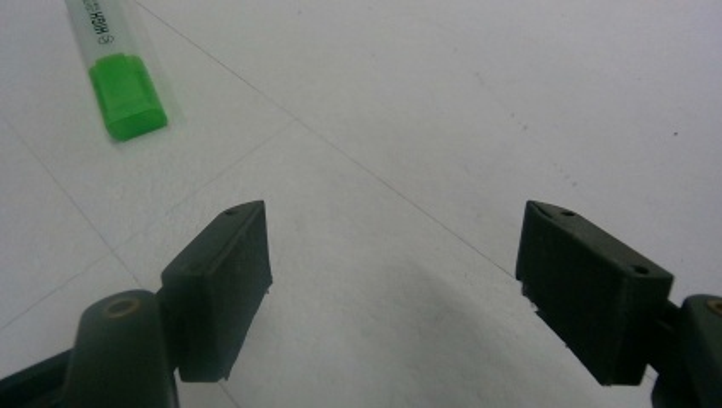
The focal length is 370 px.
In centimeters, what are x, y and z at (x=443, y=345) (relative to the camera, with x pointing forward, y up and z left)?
(12.3, -4.7, -2.8)

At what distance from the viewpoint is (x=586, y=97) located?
19.1 centimetres

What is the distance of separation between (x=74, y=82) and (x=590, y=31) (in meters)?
0.288

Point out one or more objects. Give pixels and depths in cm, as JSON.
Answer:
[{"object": "marker", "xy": [120, 77], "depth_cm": 16.4}]

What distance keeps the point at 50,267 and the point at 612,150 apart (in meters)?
0.238

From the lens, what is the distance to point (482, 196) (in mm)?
155

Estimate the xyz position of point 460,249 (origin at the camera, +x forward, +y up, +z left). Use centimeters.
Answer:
(14.2, -1.7, -3.9)

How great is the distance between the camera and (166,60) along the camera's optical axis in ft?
0.628

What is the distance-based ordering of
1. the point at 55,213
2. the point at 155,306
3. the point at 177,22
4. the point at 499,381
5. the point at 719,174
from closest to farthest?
the point at 155,306, the point at 499,381, the point at 55,213, the point at 719,174, the point at 177,22

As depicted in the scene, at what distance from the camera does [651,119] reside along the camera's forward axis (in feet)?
0.605

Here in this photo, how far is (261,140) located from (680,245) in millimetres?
179

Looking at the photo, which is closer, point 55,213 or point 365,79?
point 55,213

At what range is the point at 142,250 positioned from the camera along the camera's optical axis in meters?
0.136

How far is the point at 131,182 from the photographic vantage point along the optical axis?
0.151m

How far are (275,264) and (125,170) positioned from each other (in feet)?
0.258

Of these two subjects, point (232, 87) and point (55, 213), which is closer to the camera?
point (55, 213)

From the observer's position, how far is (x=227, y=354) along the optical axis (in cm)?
7.2

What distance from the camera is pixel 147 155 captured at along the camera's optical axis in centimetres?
15.8
